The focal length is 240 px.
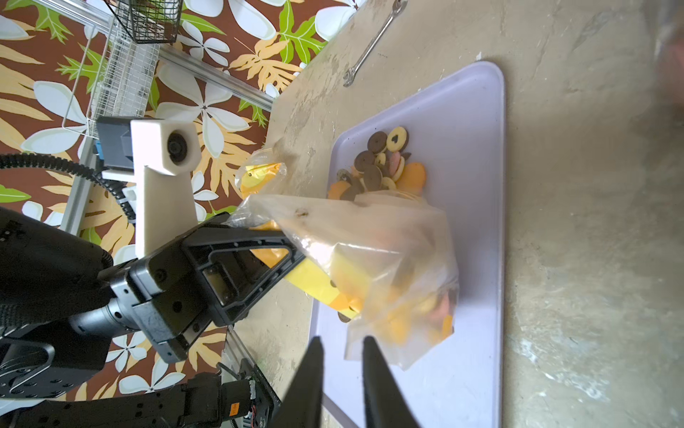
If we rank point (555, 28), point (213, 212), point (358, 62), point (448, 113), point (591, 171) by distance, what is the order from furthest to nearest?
point (213, 212) > point (358, 62) > point (448, 113) > point (555, 28) > point (591, 171)

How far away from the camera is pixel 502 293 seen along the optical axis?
0.19m

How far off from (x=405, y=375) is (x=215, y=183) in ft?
2.47

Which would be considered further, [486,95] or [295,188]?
[295,188]

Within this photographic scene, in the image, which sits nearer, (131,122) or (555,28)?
(131,122)

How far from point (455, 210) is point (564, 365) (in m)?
0.13

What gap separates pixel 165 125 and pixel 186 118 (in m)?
0.72

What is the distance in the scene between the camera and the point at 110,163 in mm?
152

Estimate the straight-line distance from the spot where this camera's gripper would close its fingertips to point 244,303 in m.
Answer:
0.10

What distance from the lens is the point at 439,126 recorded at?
267mm

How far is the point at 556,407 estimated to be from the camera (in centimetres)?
16.0

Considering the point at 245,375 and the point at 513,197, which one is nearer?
the point at 513,197

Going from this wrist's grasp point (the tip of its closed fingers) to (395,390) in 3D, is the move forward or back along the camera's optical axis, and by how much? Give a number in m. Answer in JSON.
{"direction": "back", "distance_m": 0.028}

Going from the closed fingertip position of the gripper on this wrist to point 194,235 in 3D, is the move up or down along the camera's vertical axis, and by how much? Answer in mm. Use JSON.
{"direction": "up", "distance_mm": 37}

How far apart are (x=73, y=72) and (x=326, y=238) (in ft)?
2.82

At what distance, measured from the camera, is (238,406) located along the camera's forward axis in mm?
487

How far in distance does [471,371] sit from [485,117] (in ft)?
0.69

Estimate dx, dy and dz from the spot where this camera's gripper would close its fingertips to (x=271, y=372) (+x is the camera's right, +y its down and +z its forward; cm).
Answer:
(-14.0, 25.3, 39.5)

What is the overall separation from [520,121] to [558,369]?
0.18m

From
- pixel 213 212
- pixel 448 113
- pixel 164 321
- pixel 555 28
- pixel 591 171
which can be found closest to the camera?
pixel 164 321

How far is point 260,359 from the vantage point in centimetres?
54.9

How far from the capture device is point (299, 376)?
0.237 feet

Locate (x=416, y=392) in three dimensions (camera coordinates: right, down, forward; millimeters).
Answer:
(74, 163, 234)

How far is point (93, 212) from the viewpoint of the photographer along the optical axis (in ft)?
1.98

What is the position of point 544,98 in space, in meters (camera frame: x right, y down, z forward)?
(0.166, -0.087, 0.195)

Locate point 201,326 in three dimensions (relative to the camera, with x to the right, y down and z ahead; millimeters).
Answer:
(-97, 74, 167)

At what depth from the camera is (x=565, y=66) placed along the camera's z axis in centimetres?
18.7
